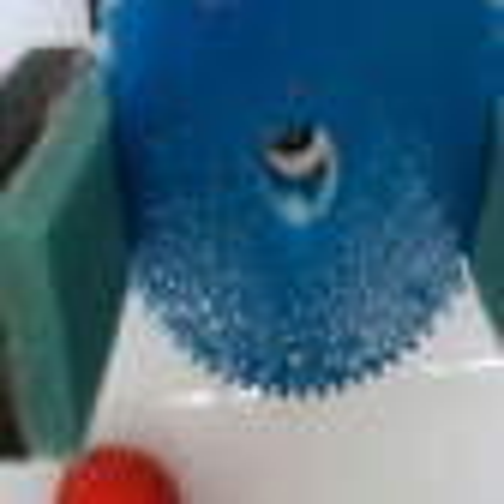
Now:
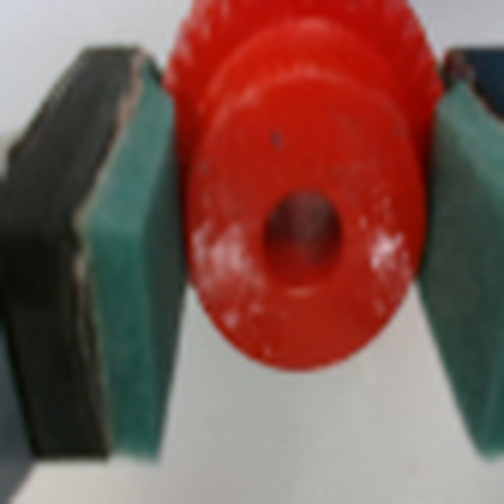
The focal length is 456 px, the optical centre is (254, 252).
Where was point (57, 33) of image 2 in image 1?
out of view
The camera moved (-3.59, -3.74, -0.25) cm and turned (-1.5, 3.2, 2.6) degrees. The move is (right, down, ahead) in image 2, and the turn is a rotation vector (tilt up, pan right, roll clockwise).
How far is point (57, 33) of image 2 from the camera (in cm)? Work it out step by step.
Same point in image 1: out of view, so can't triangulate
Depth by eye ≈ 28.0 cm
